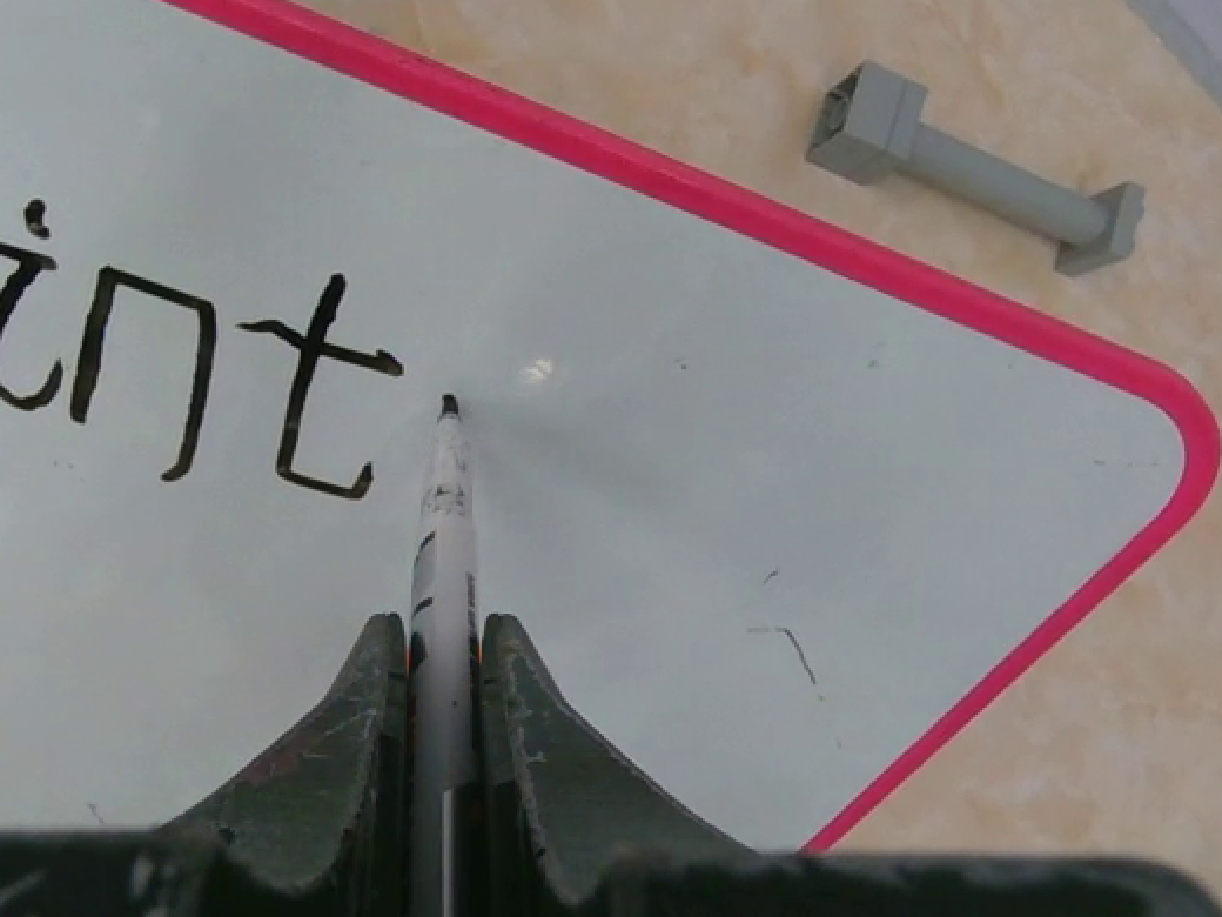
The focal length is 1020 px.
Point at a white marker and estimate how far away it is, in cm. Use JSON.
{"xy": [442, 652], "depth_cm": 11.8}
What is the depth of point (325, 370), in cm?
18.8
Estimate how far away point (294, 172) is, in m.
0.165
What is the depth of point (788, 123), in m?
0.423
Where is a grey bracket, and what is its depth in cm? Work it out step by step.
Location: (873, 144)
Edge pixels: (823, 103), (1134, 242)
Apparent size = √((1134 − 823)² + (242 − 103)²) = 341 px
Actual size ≈ 14.1 cm
Depth = focal length × actual size ÷ apparent size = 1020 × 14.1 ÷ 341 = 42.2 cm
